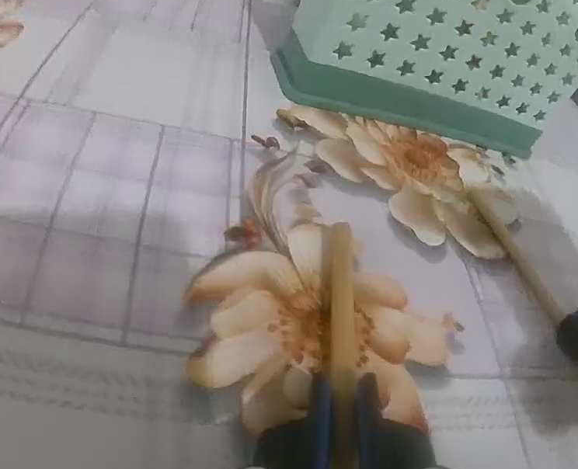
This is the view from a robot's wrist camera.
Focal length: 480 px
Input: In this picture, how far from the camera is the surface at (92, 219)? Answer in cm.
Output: 14.6
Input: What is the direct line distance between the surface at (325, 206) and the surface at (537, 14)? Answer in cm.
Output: 16.6
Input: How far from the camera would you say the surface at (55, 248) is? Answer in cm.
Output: 13.3
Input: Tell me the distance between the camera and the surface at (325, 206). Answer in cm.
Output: 18.9
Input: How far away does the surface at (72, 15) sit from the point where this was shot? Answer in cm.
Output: 23.1
